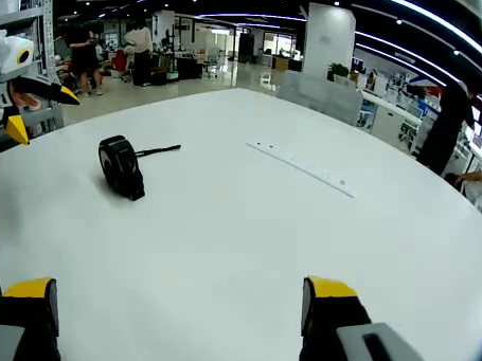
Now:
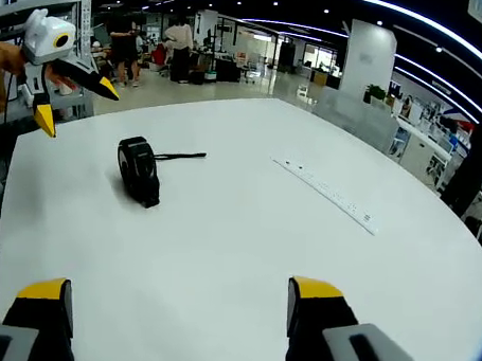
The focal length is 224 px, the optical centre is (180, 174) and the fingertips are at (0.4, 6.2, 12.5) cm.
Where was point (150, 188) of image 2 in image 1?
[134, 182]
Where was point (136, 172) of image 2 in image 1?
[119, 168]
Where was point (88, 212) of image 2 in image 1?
[77, 213]
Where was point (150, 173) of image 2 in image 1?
[133, 167]
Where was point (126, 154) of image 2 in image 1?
[108, 152]
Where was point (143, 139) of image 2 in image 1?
[122, 137]
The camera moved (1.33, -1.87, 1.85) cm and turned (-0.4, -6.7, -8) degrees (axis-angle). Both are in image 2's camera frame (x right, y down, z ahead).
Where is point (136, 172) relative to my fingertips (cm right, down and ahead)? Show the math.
Match in image 1: (119, 168)
Lens distortion: too large to triangulate
Estimated depth ≈ 33.2 cm
Right of the camera = (x - centre x) * depth / focal length = (136 - 180) * 33.2 / 224 = -6.5 cm
Down from the camera = (y - centre y) * depth / focal length = (172 - 174) * 33.2 / 224 = -0.3 cm
From the fingertips = (right, down, depth) - fingertips = (-6.5, -0.3, 33.2) - (0.4, 6.2, 12.5) = (-6.9, -6.5, 20.7) cm
Is that point where the fingertips would close? no
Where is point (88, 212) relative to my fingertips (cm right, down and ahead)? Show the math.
Match in image 1: (77, 213)
Lens distortion: too large to triangulate
Estimated depth ≈ 32.4 cm
Right of the camera ≈ -14.2 cm
Down from the camera ≈ 5.8 cm
From the fingertips = (right, down, depth) - fingertips = (-14.2, 5.8, 32.4) - (0.4, 6.2, 12.5) = (-14.6, -0.4, 19.9) cm
Is that point where the fingertips would close? no
